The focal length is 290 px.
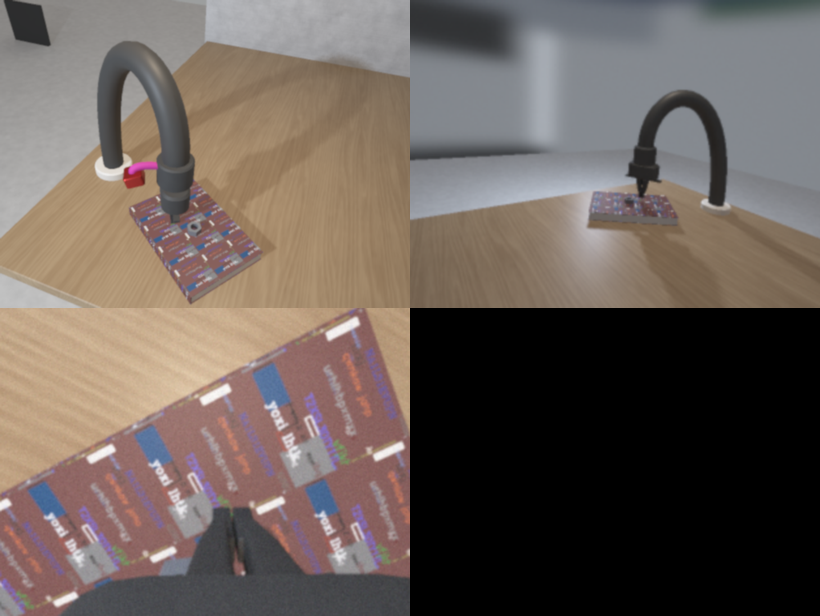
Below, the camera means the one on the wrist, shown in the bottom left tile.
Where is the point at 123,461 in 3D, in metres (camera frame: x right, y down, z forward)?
(-0.039, 0.000, 0.139)

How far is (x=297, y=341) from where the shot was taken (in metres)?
0.12

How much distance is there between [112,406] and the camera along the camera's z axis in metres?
0.15

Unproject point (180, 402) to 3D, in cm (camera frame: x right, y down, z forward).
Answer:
(-1.1, -2.7, 13.2)

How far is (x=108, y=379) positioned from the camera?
0.494ft

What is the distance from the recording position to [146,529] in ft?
0.49

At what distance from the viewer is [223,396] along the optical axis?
130mm

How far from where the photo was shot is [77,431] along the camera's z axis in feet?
0.52

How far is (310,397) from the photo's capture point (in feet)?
0.43

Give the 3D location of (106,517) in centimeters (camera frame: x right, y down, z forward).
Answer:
(-4.9, 2.8, 14.7)

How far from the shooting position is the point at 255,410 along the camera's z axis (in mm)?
132

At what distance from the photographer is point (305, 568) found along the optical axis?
15.5 centimetres

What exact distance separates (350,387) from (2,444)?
0.593ft
